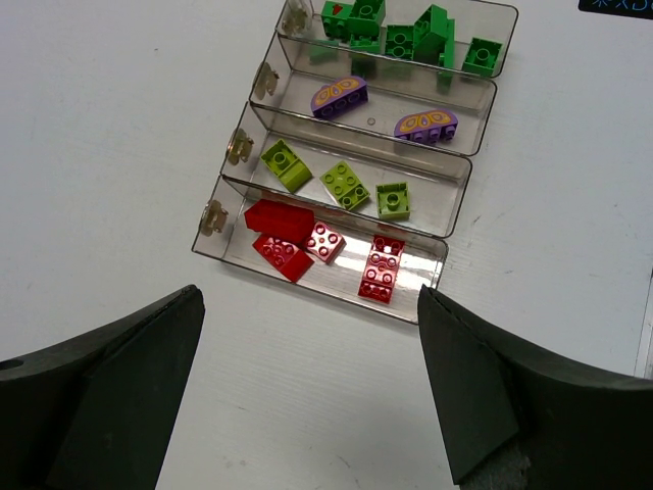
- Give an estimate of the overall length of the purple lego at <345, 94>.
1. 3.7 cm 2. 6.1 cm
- 2.
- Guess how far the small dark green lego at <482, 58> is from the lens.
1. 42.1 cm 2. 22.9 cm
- 1.
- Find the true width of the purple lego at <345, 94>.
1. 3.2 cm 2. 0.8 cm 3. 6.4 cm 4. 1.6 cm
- 1.
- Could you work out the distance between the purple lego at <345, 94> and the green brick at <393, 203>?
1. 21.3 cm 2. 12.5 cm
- 2.
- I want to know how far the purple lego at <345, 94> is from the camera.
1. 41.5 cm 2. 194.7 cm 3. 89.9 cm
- 1.
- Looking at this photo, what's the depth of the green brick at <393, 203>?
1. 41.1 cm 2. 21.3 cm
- 1.
